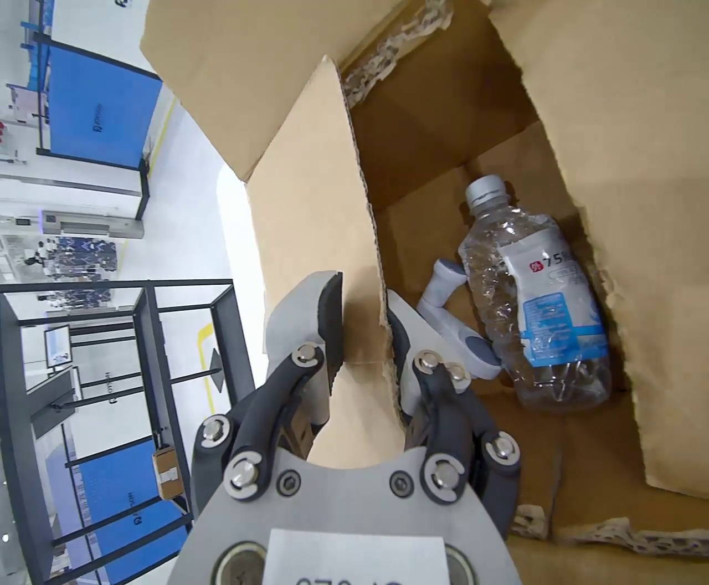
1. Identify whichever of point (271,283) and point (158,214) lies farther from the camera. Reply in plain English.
Ranking point (271,283) and point (158,214) by depth, the farther comes out as point (158,214).
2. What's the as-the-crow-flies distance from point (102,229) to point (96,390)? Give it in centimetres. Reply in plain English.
The straight-line distance between point (102,229) and point (96,390) is 205 cm.
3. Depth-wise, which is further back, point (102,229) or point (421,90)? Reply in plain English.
For point (102,229) versus point (421,90), the deeper object is point (102,229).
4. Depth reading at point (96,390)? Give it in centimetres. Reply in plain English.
Seen from the camera, point (96,390) lies at a depth of 292 cm.
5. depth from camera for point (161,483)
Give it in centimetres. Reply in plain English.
The camera depth at point (161,483) is 84 cm.
